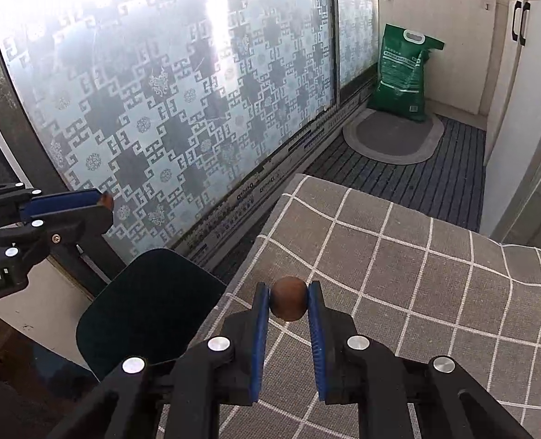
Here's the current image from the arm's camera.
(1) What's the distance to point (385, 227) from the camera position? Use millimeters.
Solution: 173mm.
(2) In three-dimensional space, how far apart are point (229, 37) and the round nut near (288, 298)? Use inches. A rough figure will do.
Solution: 22in.
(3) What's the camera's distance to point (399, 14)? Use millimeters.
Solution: 894mm.
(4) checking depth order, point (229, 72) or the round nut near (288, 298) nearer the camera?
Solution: The round nut near (288, 298).
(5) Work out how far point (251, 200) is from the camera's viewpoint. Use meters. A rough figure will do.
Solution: 0.77m.
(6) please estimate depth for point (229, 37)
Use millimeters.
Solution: 492mm.
